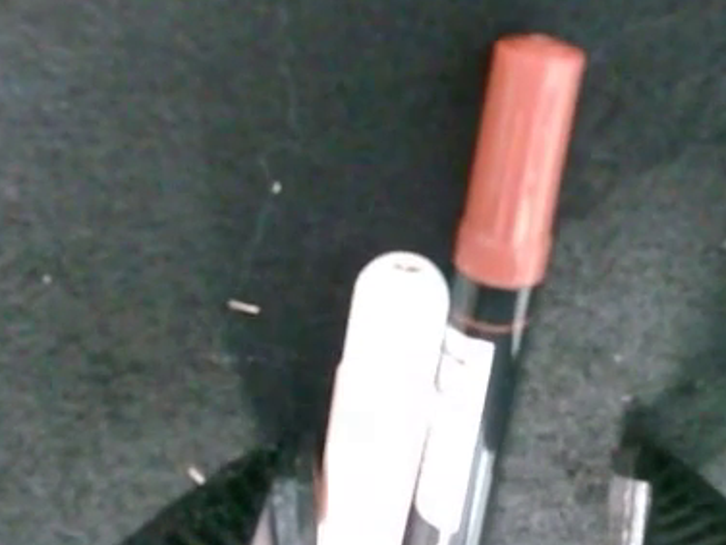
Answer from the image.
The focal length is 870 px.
Operator: In this image, is pixel (x=161, y=111) over 7.4 cm away from the camera?
Robot: Yep.
Operator: Give me the depth of pixel (x=698, y=460). (Unit: cm)
Robot: 13.5
Operator: Find the real distance, not the image one, between pixel (x=161, y=111) and pixel (x=543, y=317). (Unit: cm)
Robot: 6.1
Operator: Say how far pixel (x=114, y=8) is from pixel (x=674, y=356). (Unit: cm)
Robot: 9.1
Operator: Can you estimate how far pixel (x=698, y=460) is from pixel (x=593, y=8), in cm?
Robot: 7.1
Operator: How far is pixel (x=543, y=317) from where the picture was taken, in cm?
Robot: 12.6
